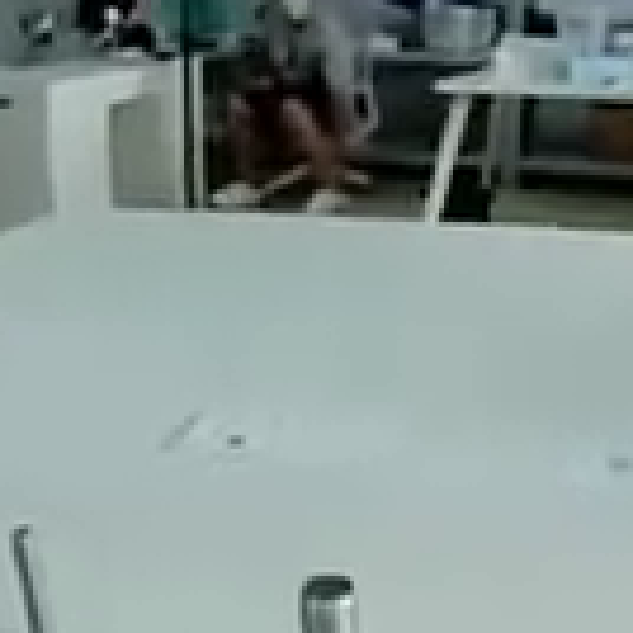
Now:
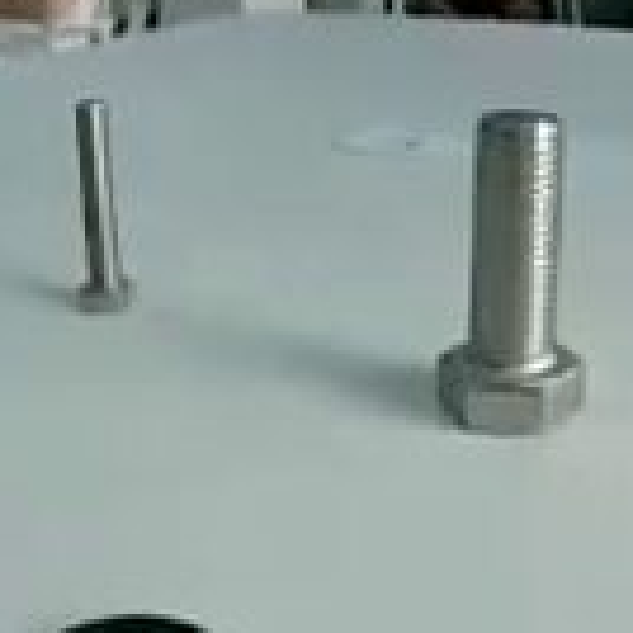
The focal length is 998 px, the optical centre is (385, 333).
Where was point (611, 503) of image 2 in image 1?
out of view
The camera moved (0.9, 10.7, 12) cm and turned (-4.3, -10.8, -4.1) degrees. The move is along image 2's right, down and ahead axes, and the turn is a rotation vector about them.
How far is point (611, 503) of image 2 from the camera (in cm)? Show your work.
In image 1: out of view, so can't triangulate
Depth by eye ≈ 20.0 cm
